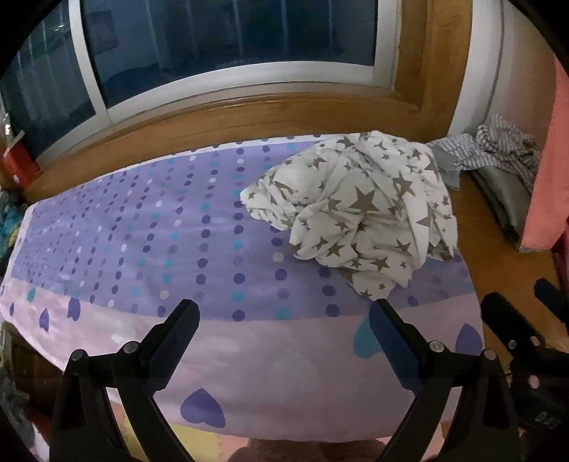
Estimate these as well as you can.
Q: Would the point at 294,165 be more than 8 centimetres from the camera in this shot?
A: Yep.
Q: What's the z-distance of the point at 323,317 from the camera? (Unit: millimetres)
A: It's roughly 187 millimetres from the lens.
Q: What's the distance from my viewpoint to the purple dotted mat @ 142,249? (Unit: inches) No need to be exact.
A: Looks like 10 inches.
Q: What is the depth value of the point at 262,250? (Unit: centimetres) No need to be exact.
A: I'd say 23 centimetres.
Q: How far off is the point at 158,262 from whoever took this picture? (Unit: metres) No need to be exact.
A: Approximately 0.23 metres.
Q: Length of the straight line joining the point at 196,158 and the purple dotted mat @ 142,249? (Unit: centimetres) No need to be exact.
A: Around 18 centimetres.
